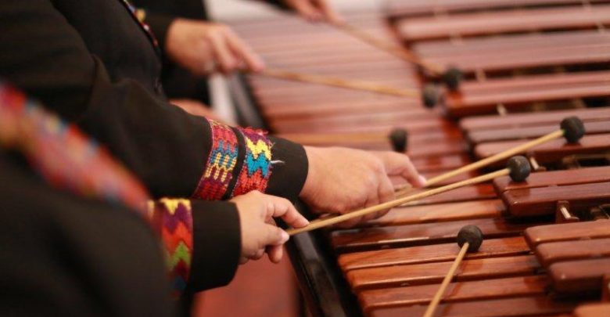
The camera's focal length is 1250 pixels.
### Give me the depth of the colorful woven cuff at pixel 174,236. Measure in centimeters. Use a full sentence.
Measured from the camera, the colorful woven cuff at pixel 174,236 is 136.2cm away.

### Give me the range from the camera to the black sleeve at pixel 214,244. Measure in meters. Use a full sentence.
The distance from the camera to the black sleeve at pixel 214,244 is 1.378m.

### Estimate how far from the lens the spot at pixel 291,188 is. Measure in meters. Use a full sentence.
The depth of the spot at pixel 291,188 is 1.534m.

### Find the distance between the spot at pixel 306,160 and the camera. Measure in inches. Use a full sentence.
The spot at pixel 306,160 sits 60.9in from the camera.

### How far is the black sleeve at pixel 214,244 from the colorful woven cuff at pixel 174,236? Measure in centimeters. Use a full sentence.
A string stretched from the black sleeve at pixel 214,244 to the colorful woven cuff at pixel 174,236 would measure 4.6cm.

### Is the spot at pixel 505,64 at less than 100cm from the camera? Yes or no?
no

